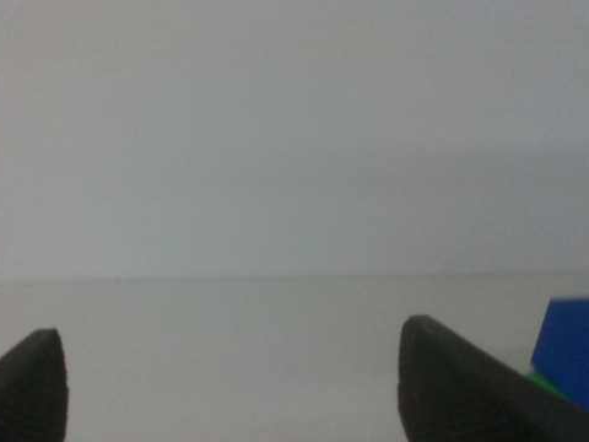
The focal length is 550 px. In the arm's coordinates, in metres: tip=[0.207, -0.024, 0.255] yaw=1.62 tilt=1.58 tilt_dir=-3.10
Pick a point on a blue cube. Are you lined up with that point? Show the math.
Blue cube: pixel (576, 367)
Spot straight below the gripper: below the image
Offset right in the image ≈ 0.195 m
Offset up in the image ≈ 0.153 m
Image right, in the arm's axes = (cos(yaw), sin(yaw)) = (cos(1.62), sin(1.62)) = (-0.049, 0.999)
Image up, in the arm's axes = (-sin(yaw), cos(yaw)) = (-0.999, -0.049)
Move = offset right × image right + offset up × image up = 0.195 × (-0.049, 0.999) + 0.153 × (-0.999, -0.049) = (-0.162, 0.187) m
Goal = tip + move = (0.207, -0.024) + (-0.162, 0.187) = (0.045, 0.163) m
Distance to move = √((-0.162)² + 0.187²) = 0.247 m
Lined up (within 0.02 m)? 0.247 ≥ 0.02, so no
